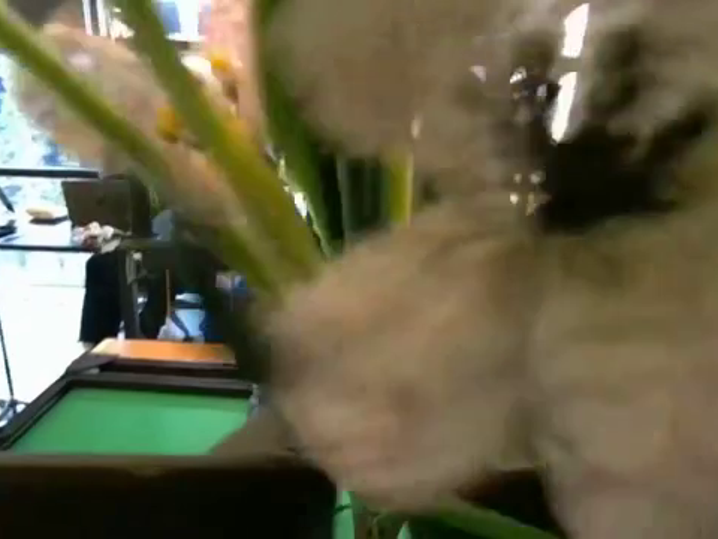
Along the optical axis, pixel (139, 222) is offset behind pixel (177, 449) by 0.473 m.
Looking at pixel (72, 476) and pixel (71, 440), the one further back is pixel (71, 440).
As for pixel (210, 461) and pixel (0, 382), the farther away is pixel (0, 382).
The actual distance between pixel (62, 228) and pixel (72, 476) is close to 2.400 m.
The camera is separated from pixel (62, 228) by 2.043 m.
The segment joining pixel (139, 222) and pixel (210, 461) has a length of 1.146 m.
